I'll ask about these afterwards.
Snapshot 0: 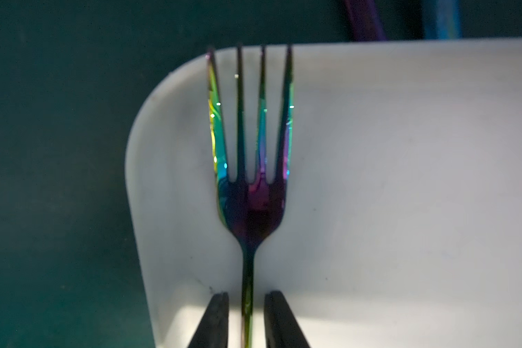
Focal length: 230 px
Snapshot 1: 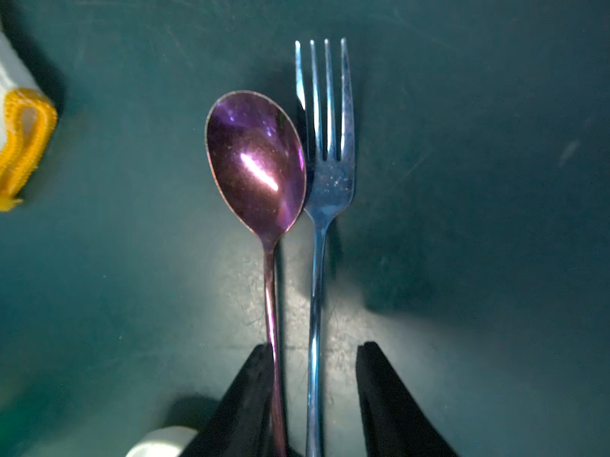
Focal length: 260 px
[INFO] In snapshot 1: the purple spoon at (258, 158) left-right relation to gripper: left
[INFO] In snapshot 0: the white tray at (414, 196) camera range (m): 0.080
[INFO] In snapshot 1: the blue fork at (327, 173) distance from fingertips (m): 0.069
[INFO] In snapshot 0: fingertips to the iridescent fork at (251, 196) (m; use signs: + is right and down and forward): (0.003, -0.047, 0.009)
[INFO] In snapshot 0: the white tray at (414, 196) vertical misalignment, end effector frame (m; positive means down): -0.048
